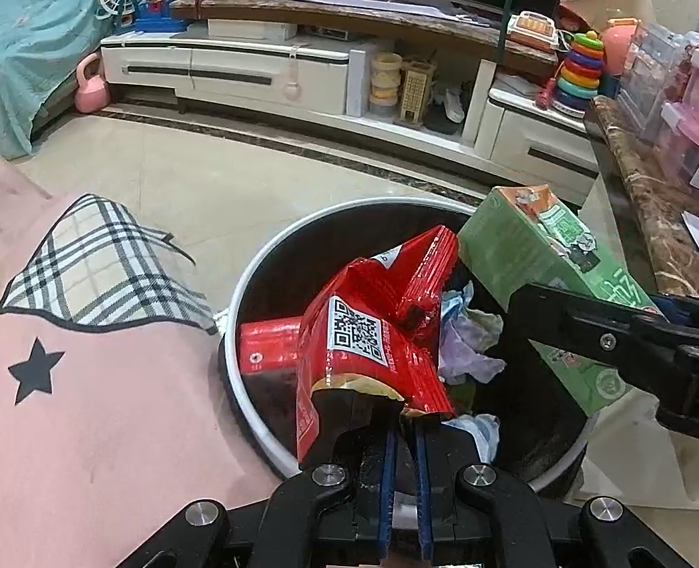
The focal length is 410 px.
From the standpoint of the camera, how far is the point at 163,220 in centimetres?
103.4

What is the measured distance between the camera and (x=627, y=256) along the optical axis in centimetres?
42.6

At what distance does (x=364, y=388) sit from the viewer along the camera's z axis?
3.45 inches

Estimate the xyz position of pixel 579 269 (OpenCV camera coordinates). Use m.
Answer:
(0.077, -0.005, 0.123)

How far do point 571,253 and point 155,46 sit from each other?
1620mm

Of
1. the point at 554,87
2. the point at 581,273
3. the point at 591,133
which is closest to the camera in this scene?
the point at 581,273

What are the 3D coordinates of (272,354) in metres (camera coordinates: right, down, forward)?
(-0.036, 0.032, 0.188)

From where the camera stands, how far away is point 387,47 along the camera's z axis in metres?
1.100

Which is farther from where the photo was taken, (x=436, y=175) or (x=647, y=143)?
(x=436, y=175)

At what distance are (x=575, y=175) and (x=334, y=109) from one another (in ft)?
2.422

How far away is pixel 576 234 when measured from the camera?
144 millimetres

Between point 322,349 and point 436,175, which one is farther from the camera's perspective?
point 436,175

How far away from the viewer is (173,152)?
1.252 metres

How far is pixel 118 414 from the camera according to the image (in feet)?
0.613

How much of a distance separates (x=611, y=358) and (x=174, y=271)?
0.276m

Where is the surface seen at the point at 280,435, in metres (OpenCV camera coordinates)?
(-0.032, 0.066, 0.172)

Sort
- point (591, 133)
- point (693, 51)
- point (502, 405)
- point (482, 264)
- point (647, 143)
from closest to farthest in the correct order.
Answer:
point (482, 264) < point (502, 405) < point (693, 51) < point (647, 143) < point (591, 133)

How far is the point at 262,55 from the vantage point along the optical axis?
1126mm

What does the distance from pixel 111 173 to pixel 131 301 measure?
3.967 feet

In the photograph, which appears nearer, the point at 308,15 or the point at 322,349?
the point at 322,349

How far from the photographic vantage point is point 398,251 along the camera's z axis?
12.7 cm

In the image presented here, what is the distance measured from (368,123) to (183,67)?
72.8 centimetres
